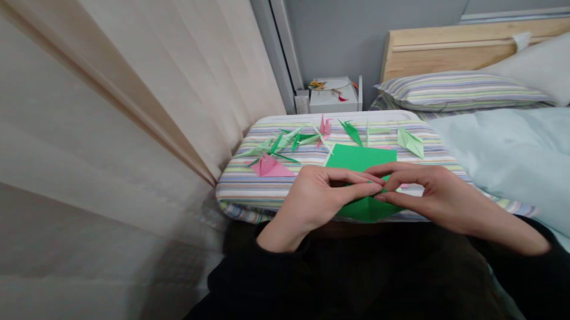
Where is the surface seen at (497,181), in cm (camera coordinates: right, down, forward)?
(52.7, 7.7, 38.4)

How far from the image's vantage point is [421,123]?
0.447 metres

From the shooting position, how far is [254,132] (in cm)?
56.5

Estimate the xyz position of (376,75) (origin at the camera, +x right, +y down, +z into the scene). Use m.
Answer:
(0.614, -0.769, 1.135)

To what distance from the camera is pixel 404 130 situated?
1.371ft

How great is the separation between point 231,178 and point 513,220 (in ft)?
1.415

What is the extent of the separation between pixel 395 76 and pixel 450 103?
19.75 inches

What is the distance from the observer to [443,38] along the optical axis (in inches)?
31.84

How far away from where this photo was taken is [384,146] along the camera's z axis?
16.26 inches

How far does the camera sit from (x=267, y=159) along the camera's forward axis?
409 millimetres

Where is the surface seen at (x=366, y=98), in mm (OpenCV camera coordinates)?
(677, -682, 1441)

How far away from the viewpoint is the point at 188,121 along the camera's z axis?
360 mm

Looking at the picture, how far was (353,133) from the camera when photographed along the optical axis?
44.6cm

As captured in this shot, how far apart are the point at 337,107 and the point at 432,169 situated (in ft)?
2.499

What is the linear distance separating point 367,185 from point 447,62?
1364 millimetres

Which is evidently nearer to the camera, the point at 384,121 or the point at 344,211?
the point at 344,211

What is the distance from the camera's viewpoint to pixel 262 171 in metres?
0.406

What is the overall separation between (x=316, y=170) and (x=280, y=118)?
445 millimetres

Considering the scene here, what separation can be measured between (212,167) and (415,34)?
4.284ft
